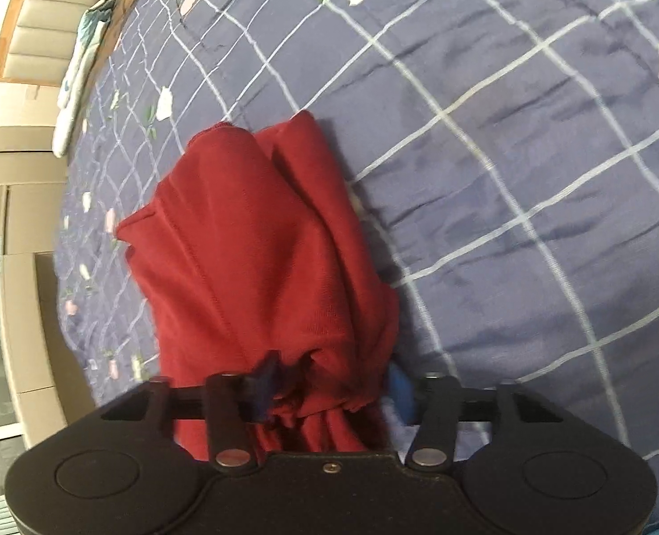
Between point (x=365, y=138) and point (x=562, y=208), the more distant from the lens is point (x=365, y=138).
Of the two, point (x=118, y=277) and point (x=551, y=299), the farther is point (x=118, y=277).
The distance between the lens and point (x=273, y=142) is 18 cm.
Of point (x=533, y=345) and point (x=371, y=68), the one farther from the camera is point (x=371, y=68).
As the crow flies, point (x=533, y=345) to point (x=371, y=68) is 17 cm.
